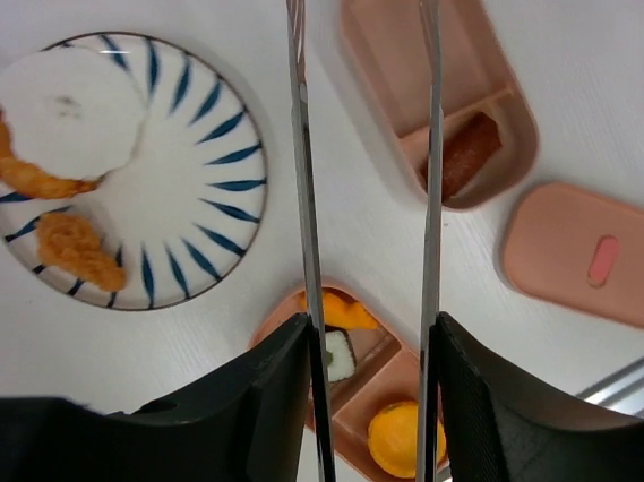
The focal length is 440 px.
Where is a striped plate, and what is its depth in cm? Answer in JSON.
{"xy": [177, 215], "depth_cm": 34.2}
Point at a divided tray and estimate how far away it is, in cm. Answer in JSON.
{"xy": [383, 379], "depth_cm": 37.5}
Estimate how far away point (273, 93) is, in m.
0.343
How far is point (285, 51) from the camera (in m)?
0.340
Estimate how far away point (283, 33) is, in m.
0.338
